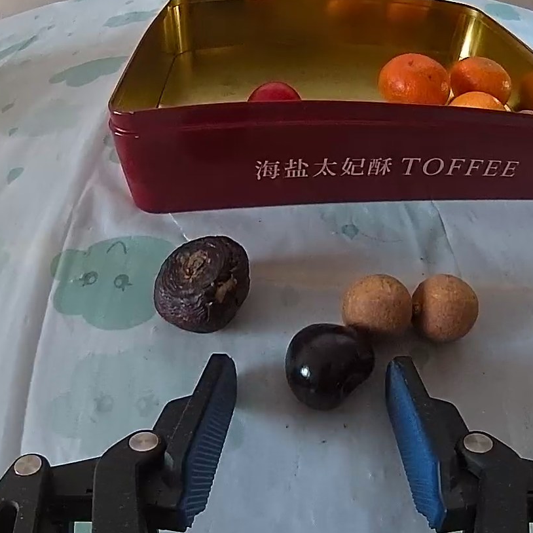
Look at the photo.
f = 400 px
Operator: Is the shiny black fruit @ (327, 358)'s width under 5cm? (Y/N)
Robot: Y
